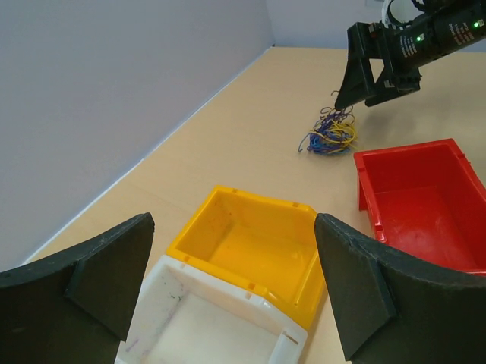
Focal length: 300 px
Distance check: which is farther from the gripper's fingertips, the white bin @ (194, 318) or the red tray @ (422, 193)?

the red tray

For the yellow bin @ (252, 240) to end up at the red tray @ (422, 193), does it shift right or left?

right

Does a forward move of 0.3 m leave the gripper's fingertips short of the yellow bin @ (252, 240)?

no

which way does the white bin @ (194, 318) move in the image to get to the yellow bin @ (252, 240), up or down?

up

